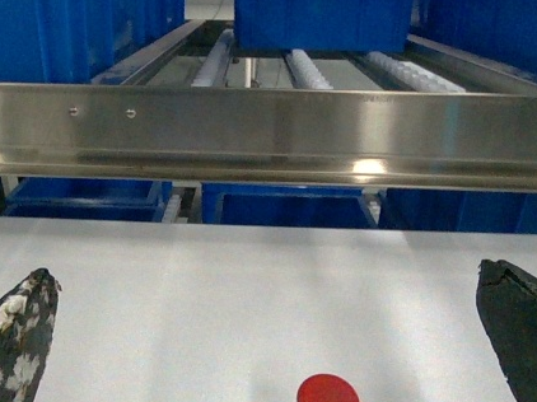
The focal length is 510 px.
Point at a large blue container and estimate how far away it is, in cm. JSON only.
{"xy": [356, 3], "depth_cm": 92.5}
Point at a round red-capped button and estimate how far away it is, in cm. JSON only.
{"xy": [327, 398], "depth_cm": 31.3}
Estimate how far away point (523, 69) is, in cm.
70.0
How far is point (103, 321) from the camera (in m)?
0.462
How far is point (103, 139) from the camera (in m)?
0.509
